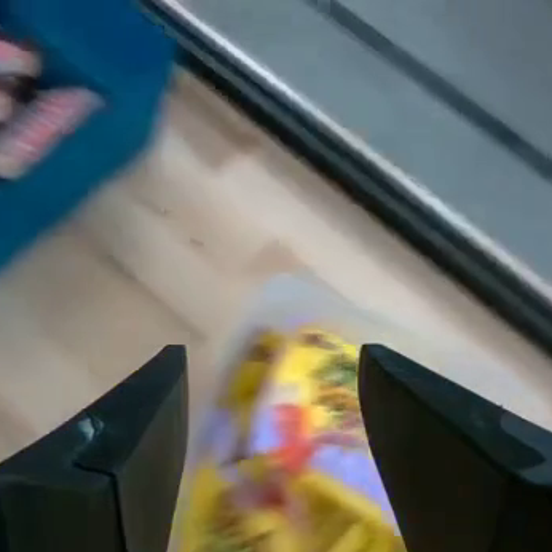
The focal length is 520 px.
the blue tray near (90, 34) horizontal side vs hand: left
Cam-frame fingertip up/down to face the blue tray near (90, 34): up
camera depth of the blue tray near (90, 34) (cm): 32.4
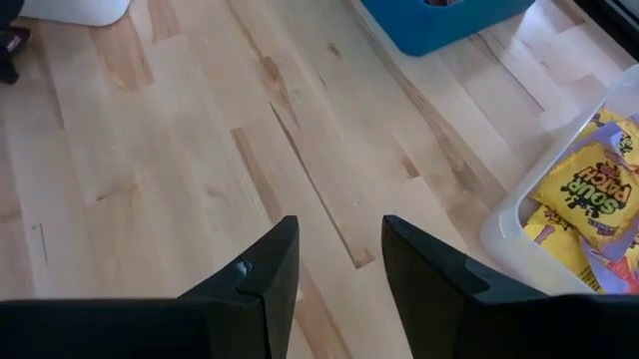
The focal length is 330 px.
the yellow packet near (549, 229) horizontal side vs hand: right
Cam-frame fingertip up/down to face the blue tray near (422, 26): up
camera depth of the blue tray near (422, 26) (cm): 28.3
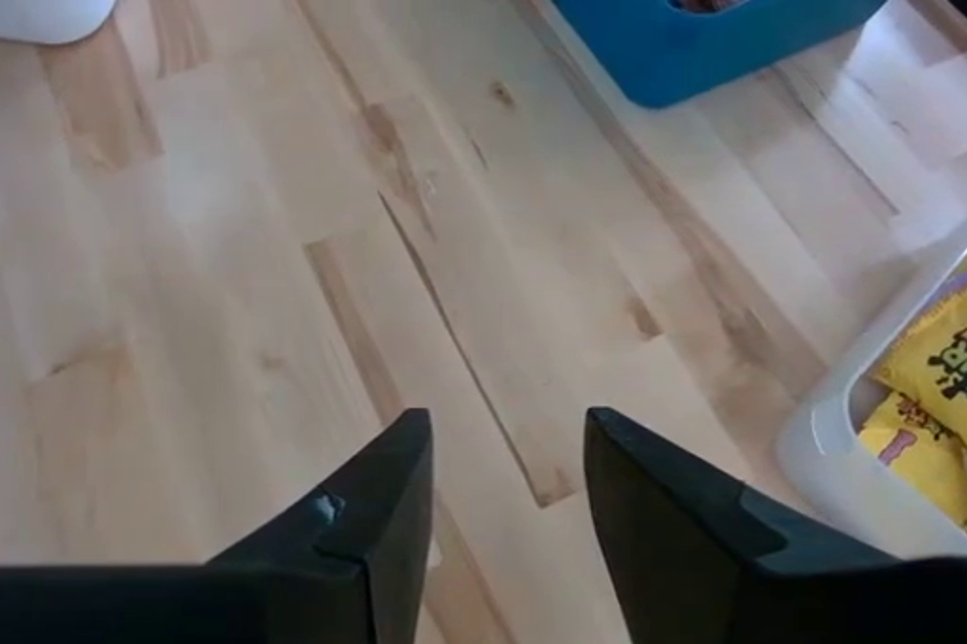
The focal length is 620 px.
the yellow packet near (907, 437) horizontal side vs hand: right
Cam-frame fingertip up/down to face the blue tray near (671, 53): up
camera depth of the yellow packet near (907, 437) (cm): 24.9
